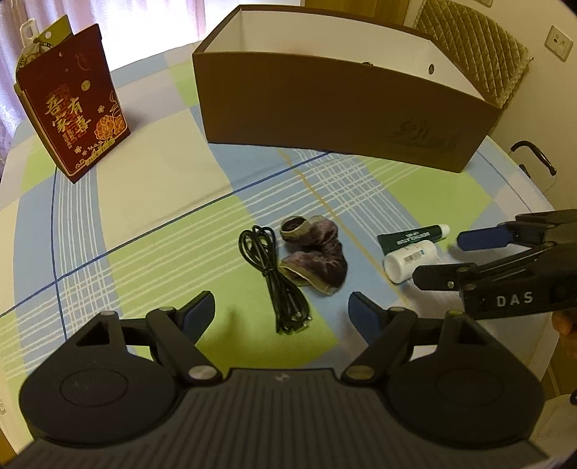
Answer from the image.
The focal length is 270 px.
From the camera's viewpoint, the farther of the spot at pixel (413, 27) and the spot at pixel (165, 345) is the spot at pixel (413, 27).
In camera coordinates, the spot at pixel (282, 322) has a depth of 0.188 metres.
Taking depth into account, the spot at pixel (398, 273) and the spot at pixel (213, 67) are 0.249 metres apart.
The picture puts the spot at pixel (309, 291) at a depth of 0.218 metres.
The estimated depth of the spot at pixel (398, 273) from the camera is 0.208 metres.
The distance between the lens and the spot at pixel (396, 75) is 0.206 metres.
